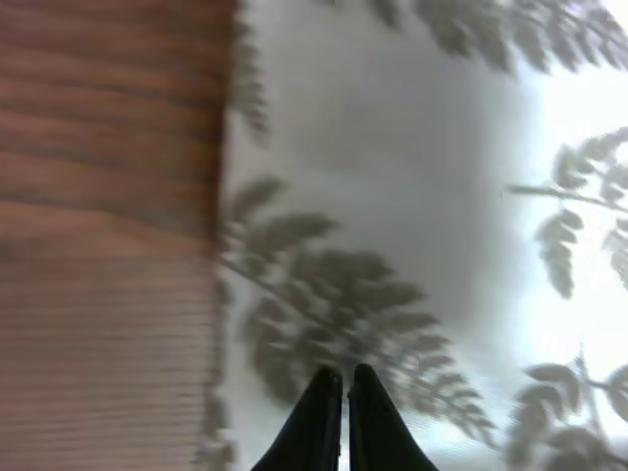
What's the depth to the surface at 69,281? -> 14.2 centimetres
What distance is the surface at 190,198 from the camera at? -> 14.3 centimetres
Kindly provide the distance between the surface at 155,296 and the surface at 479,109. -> 12.6 centimetres
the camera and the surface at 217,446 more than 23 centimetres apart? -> no
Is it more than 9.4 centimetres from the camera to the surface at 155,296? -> yes
